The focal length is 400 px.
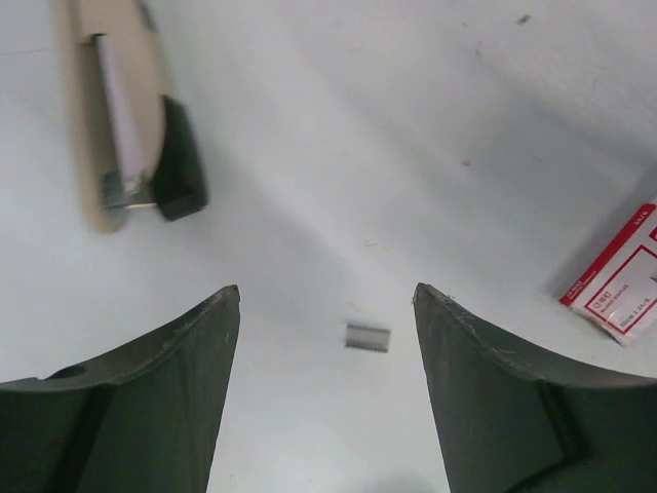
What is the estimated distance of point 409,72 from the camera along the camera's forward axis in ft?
0.690

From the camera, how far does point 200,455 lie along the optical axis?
10.5 centimetres

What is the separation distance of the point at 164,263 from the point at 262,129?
0.102 meters

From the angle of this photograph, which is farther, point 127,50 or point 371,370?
point 371,370

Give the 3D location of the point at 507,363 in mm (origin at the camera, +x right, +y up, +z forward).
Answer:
(35, -23, 81)

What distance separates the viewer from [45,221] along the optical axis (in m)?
0.253

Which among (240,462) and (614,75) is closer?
(614,75)

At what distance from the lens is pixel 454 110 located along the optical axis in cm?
21.1

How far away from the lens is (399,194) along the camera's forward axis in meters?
0.222

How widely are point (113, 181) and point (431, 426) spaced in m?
0.236

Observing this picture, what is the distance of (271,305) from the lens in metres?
0.244

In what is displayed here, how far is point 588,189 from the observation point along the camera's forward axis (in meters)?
0.209

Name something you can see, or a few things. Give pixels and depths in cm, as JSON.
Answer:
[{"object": "stapler", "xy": [123, 103], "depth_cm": 20.7}, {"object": "staple box", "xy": [621, 293], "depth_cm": 20.4}]

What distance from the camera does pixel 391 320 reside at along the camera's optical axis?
236mm

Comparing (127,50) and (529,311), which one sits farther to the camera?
(529,311)

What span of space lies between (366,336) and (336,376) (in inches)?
1.29

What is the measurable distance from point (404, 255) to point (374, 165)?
0.174ft

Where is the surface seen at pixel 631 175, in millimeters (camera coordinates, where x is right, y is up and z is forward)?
(155, 39, 205)
